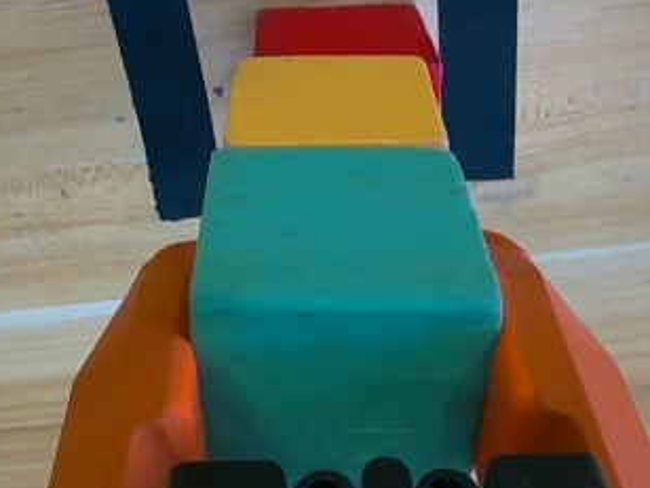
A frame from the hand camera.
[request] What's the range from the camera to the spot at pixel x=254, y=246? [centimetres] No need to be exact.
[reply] 11 cm.
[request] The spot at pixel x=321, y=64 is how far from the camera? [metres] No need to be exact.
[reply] 0.16 m.
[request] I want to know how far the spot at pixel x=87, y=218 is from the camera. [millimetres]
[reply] 239 mm.
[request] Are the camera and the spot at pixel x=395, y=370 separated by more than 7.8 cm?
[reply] Yes.
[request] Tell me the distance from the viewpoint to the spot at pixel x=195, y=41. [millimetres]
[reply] 210 mm.
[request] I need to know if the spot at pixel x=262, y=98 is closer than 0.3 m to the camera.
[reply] Yes.
